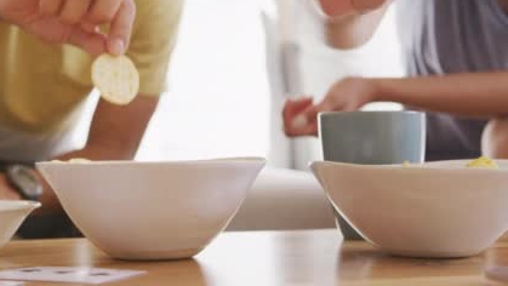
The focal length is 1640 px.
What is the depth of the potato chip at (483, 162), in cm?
109.8
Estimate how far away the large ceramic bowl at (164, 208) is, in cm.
107.3
